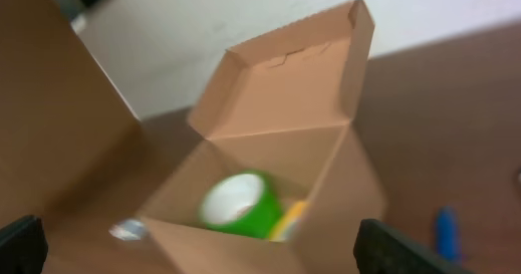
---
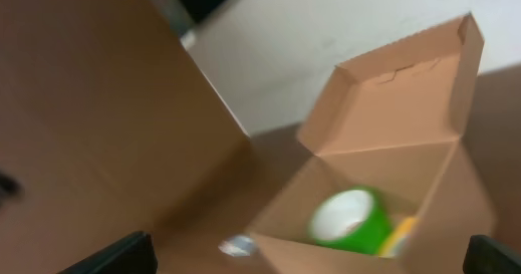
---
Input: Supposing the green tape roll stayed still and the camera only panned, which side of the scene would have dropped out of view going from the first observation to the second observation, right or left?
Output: right
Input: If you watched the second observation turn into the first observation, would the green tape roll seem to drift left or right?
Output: left
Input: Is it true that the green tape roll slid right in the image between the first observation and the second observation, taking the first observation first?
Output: yes
